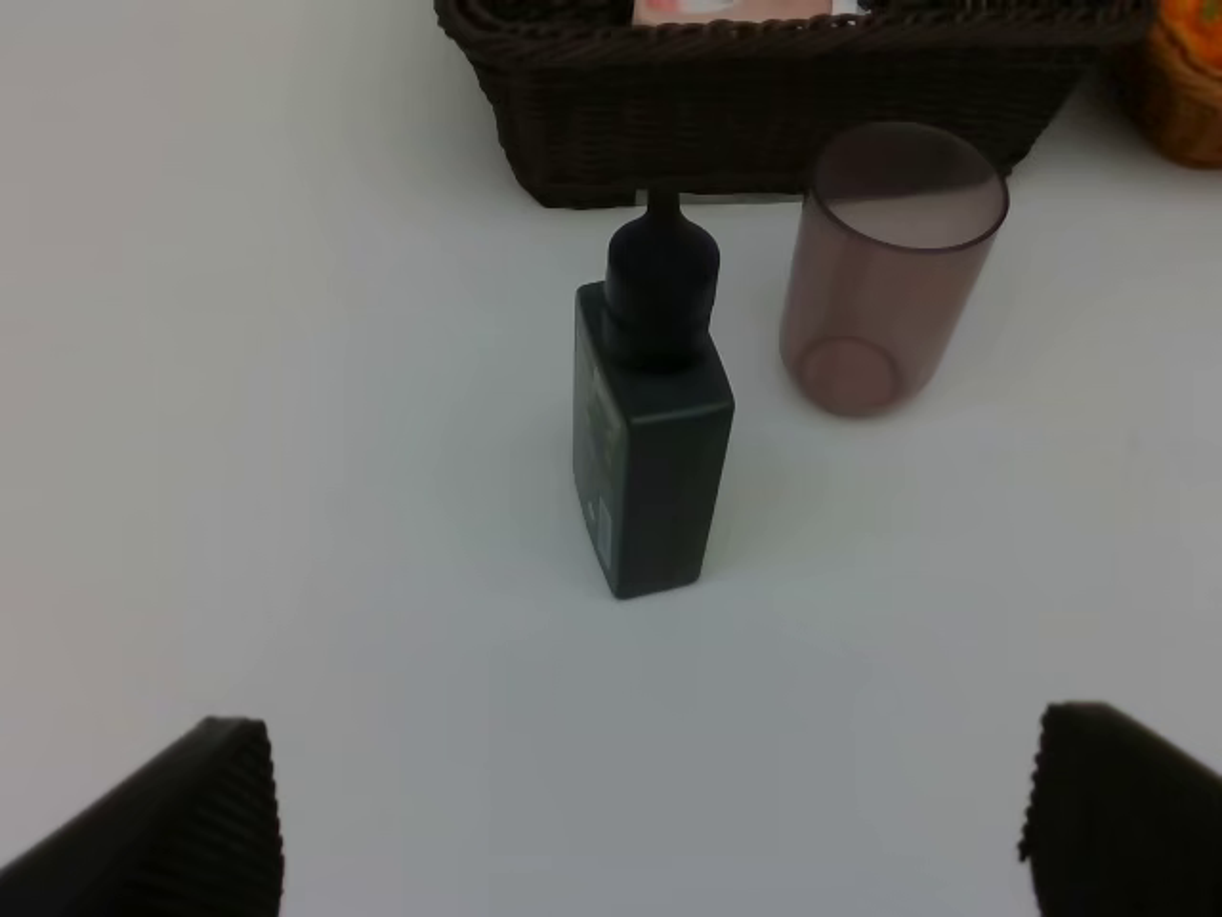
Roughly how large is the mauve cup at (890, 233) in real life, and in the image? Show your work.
True span ~ 11.1 cm
Endpoints: (813, 402), (937, 131)
Span in the image = sqrt((937 - 813)**2 + (402 - 131)**2) = 298 px
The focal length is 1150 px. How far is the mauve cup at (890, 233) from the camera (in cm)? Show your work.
Depth = focal length * true span / span in the image = 1150 * 11.1 / 298 = 42.8 cm
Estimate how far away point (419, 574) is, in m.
0.415
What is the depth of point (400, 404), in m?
0.461
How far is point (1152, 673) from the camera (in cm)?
40.6
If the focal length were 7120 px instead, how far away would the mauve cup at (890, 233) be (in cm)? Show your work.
Depth = focal length * true span / span in the image = 7120 * 11.1 / 298 = 265.2 cm
